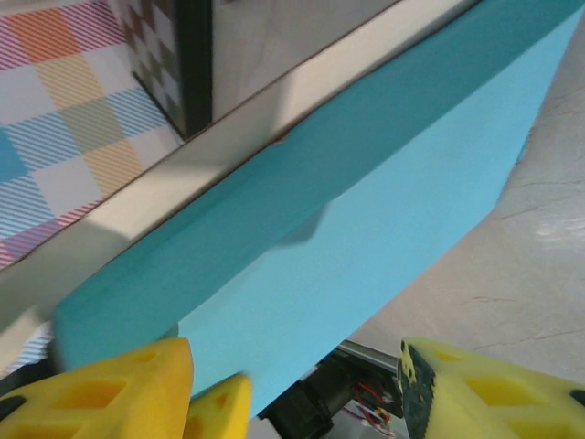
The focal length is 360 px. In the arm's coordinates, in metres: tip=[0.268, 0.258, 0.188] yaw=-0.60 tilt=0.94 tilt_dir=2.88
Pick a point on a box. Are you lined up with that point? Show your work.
Box: at (393, 183)
Going straight down, the gripper lands at: (582, 140)
Gap right in the picture ≈ -0.020 m
Gap up in the picture ≈ 0.017 m (as if seen from straight overhead; perspective puts the point's pixel below the landing spot)
Picture right, in the arm's axes = (cos(yaw), sin(yaw)) = (cos(-0.60), sin(-0.60)) = (0.825, -0.565)
Picture up, in the arm's axes = (-sin(yaw), cos(yaw)) = (0.565, 0.825)
Move = gap right × picture right + gap up × picture up = -0.020 × (0.825, -0.565) + 0.017 × (0.565, 0.825) = (-0.007, 0.025) m
Goal = tip + move = (0.268, 0.258) + (-0.007, 0.025) = (0.261, 0.283) m
Distance to move = √((-0.007)² + 0.025²) = 0.026 m
Lined up (within 0.02 m)? 0.026 ≥ 0.02, so no
